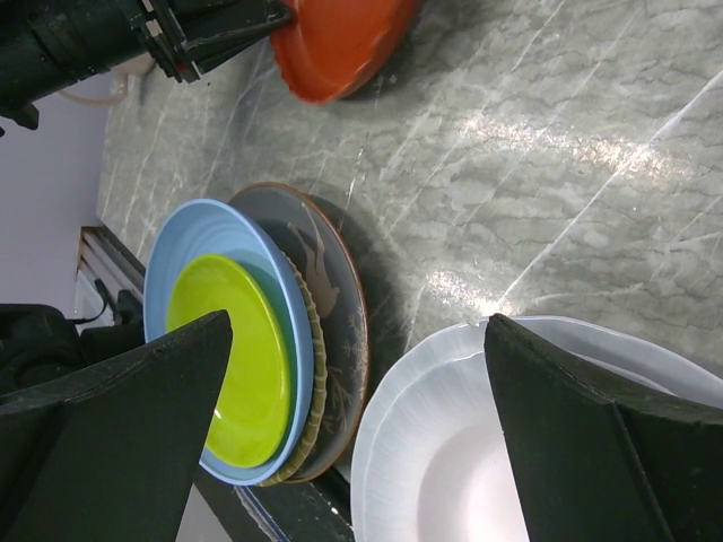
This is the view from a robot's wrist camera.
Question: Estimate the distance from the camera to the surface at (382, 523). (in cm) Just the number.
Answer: 21.8

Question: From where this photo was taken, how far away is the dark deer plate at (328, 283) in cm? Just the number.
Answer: 29.1

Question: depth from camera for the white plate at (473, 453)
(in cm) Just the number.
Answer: 20.5

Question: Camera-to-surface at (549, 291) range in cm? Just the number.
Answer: 20.6

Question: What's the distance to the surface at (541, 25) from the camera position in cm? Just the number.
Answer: 20.7

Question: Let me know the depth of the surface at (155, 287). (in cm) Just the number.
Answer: 36.2

